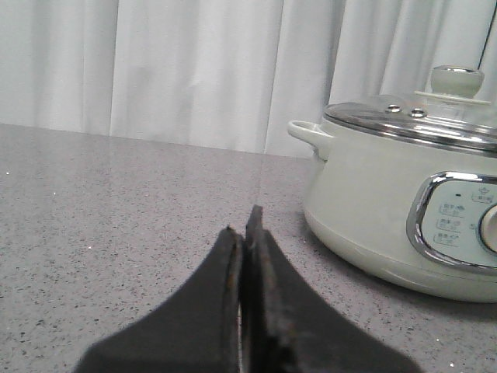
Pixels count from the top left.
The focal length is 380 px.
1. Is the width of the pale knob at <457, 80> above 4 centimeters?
no
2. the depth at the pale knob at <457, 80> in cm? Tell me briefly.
Roughly 35.9 centimeters from the viewpoint.
